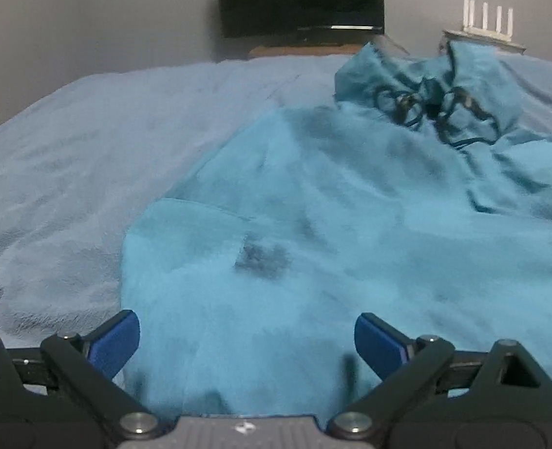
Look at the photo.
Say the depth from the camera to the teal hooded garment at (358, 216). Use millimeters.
319 mm
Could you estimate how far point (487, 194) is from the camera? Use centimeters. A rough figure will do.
36 cm
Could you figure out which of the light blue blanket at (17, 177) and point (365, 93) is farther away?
Point (365, 93)
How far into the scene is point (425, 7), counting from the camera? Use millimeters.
1599 mm
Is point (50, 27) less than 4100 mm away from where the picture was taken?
Yep
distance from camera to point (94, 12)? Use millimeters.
1796 mm
